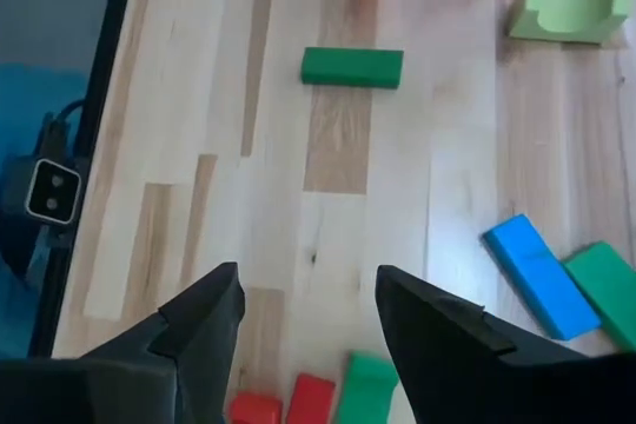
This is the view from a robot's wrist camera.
How far is the blue block seen at (x=534, y=273) from my fingertips? Answer in cm. Digits only.
19.1
What left/right and up/down correction puts the green bar seen at (x=352, y=67) dead ahead of the jaws? Answer in cm. Digits only. Positive means right and down.
[+4.8, -5.9]
How far ahead, along the approach direction, is the green bar seen at (x=352, y=67) from the gripper fingers? Answer in cm. Digits only.
20.9
